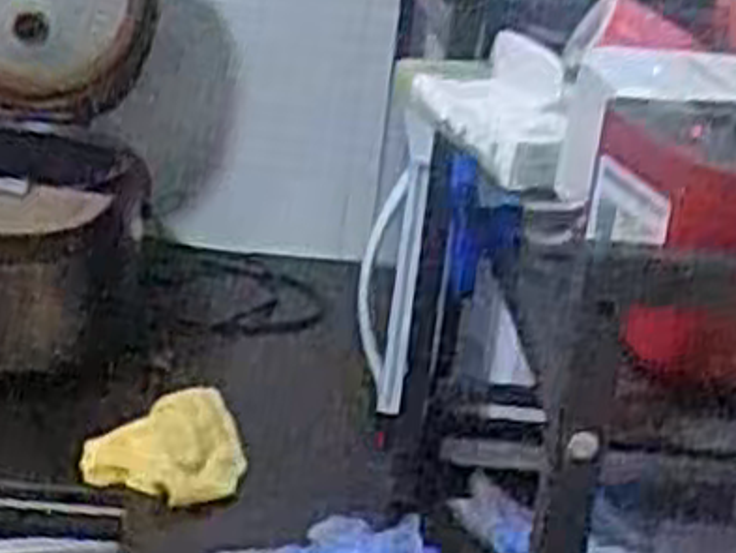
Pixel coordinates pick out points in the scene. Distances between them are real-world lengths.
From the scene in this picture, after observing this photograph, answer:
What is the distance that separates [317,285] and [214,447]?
1.637ft

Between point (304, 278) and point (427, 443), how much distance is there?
18.78 inches

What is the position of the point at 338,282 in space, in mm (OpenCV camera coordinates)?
(-34, 6, 1677)

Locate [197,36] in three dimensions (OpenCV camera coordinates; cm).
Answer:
(-20.0, -28.1, 173.2)

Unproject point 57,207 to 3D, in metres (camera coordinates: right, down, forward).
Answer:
(-0.262, -0.059, 1.234)

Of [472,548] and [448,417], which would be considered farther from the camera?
[448,417]

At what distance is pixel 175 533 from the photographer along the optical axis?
3.834 ft

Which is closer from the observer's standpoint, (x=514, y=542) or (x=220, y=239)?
(x=514, y=542)

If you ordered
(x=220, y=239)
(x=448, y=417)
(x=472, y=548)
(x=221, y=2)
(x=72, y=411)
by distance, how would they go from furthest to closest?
(x=220, y=239) > (x=221, y=2) > (x=72, y=411) > (x=448, y=417) > (x=472, y=548)

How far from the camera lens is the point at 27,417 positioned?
1.38 metres

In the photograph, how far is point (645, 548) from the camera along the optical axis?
3.409 ft

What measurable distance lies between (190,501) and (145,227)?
40.0 cm

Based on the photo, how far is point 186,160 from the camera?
192.8 cm

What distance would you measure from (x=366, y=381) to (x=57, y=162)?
0.40 m

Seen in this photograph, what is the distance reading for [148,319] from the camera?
1.39 metres

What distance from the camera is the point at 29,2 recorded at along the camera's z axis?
157.0 centimetres

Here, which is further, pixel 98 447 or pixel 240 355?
pixel 240 355

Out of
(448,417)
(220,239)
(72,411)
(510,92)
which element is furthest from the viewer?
(220,239)

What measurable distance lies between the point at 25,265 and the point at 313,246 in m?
0.55

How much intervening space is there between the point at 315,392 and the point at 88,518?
26.0 centimetres

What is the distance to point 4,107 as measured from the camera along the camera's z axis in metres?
1.56

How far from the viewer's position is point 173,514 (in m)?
1.17

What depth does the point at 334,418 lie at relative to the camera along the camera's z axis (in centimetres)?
132.8
